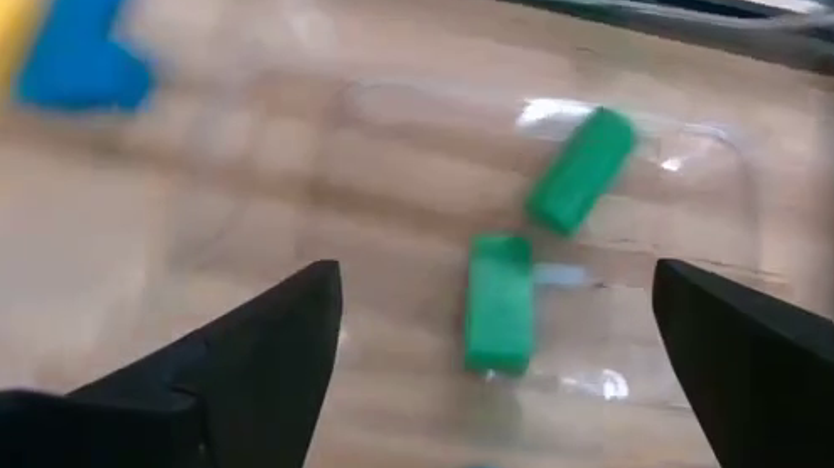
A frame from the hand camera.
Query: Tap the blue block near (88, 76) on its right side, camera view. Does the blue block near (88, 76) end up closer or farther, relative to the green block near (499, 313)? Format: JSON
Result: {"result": "farther"}
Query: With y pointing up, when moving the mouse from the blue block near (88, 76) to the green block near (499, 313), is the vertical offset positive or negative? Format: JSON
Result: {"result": "negative"}
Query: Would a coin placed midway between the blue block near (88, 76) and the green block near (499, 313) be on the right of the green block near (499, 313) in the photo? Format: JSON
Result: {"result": "no"}
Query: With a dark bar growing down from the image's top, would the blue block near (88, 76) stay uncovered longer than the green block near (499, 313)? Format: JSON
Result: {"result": "no"}
